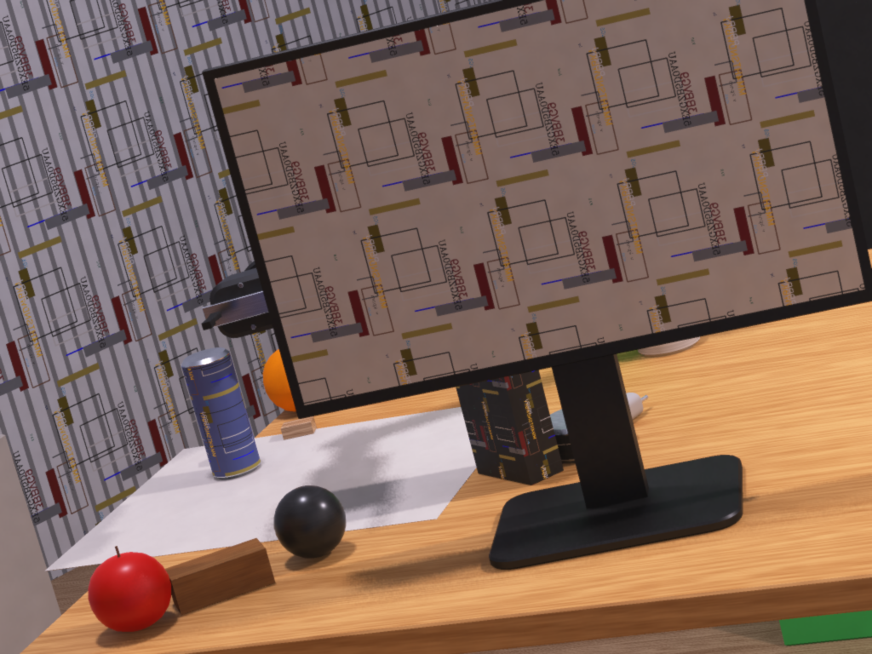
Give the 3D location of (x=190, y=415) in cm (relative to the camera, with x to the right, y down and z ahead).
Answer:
(-57.8, 20.9, 515.6)

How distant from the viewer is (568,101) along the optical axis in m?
1.823

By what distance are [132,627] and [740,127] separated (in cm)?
68.2

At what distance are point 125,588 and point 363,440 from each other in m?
0.490

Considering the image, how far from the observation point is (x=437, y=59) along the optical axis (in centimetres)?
182.8

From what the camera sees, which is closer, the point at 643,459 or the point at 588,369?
the point at 588,369

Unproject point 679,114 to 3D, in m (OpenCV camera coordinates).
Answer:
(0.201, -0.176, 1.814)

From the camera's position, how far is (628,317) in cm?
186.6

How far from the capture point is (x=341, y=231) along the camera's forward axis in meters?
1.879

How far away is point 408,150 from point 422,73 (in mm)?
67

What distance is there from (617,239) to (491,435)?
12.39 inches

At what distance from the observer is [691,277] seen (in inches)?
72.82

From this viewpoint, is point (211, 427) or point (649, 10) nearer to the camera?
point (649, 10)

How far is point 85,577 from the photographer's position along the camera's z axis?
483.1 centimetres

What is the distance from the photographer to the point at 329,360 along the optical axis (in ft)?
6.273

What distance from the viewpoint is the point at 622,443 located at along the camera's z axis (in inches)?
75.11

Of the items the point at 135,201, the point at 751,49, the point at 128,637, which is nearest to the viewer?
the point at 751,49
